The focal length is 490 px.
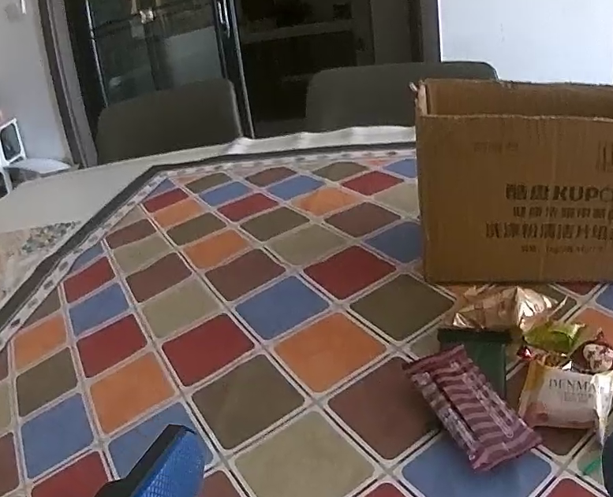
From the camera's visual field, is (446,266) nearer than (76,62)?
Yes

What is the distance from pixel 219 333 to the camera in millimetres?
408

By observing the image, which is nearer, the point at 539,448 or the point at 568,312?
the point at 539,448

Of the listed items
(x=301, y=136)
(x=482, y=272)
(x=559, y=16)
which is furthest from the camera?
(x=559, y=16)

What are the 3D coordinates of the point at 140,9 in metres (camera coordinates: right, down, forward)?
(-0.706, -0.962, 1.717)

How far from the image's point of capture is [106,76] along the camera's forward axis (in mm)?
1897

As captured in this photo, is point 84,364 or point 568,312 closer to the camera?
point 568,312

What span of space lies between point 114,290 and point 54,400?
0.17 metres

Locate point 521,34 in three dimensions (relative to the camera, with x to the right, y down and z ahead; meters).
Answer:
(0.658, -0.715, 1.350)

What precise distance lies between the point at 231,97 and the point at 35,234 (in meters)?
0.52

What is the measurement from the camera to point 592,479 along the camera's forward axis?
0.22 metres

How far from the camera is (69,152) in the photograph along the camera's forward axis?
197.2 centimetres

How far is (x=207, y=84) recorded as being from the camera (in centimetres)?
104.2

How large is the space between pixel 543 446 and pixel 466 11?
1463 mm

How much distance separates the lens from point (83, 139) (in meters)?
1.97

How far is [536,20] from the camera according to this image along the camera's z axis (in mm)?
1312

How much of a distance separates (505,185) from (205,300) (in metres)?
0.29

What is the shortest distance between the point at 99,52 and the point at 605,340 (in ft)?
6.96

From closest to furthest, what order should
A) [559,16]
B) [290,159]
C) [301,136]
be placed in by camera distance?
[290,159] → [301,136] → [559,16]

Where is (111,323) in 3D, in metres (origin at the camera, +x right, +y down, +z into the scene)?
(-0.198, 0.070, 0.455)

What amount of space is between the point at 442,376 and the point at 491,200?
146 millimetres

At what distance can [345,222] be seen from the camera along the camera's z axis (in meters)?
0.55

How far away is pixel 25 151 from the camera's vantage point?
2.00 metres
